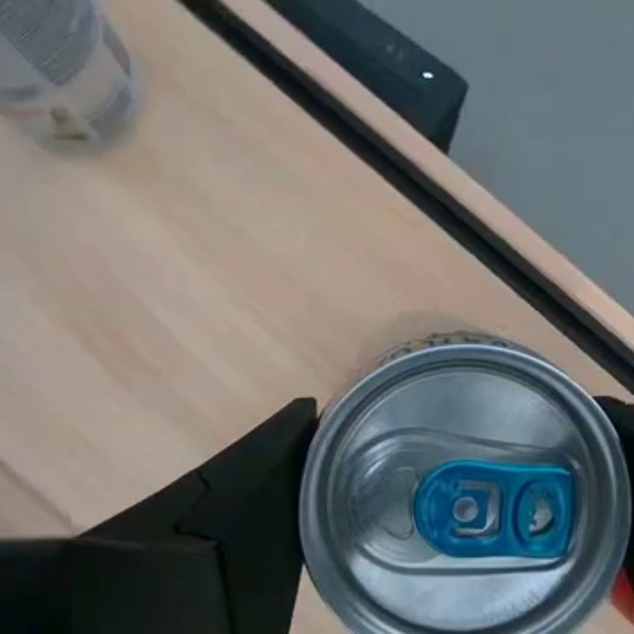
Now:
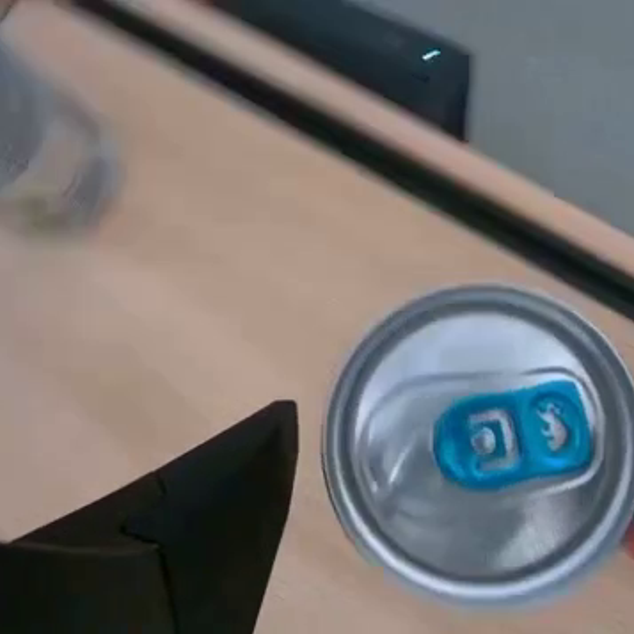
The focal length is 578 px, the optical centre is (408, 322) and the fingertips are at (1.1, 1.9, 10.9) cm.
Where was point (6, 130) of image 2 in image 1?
[60, 44]
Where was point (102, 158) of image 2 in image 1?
[128, 91]
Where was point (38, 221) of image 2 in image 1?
[59, 135]
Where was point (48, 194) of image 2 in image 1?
[77, 113]
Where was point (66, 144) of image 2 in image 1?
[104, 71]
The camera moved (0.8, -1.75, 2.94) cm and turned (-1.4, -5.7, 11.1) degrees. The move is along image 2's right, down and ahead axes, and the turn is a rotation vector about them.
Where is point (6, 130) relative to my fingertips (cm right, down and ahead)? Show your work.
In image 1: (60, 44)
Lens distortion: small
Corrected for the turn = (60, 44) rotated by (1.4, 5.7, -11.1) degrees = (86, 107)
Shift in x = 86 − 6 = 80 px
Pixels from centre = 86 − 408 = -322 px
Depth = (focal length × move right − pixels from centre × move ahead) / shift = (578 × 0.8 − (-322) × 2.94) / 80 = (462.4 − (-946.68)) / 80 = 1409.08 / 80 = 17.6 cm
Right of the camera ≈ -12.4 cm
Down from the camera ≈ -5.9 cm
Offset = (right, down, depth) − fingertips = (-12.4, -5.9, 17.6) − (1.1, 1.9, 10.9) = (-13.5, -7.8, 6.7) cm
Is that point where the fingertips would close? no
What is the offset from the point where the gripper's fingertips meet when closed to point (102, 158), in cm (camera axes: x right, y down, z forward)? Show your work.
In image 1: (128, 91)
Lens distortion: small
Corrected for the turn = (128, 91) rotated by (1.4, 5.7, -11.1) degrees = (155, 136)
Shift in x = 155 − 102 = 53 px
Pixels from centre = 155 − 408 = -253 px
Depth = (focal length × move right − pixels from centre × move ahead) / shift = (578 × 0.8 − (-253) × 2.94) / 53 = (462.4 − (-743.82)) / 53 = 1206.22 / 53 = 22.8 cm
Right of the camera = (x − centre x) × depth / focal length = (102 − 408) × 22.8 / 578 = -12.1 cm
Down from the camera = (y − centre y) × depth / focal length = (158 − 322) × 22.8 / 578 = -6.5 cm
Offset = (right, down, depth) − fingertips = (-12.1, -6.5, 22.8) − (1.1, 1.9, 10.9) = (-13.2, -8.4, 11.9) cm
Is that point where the fingertips would close? no
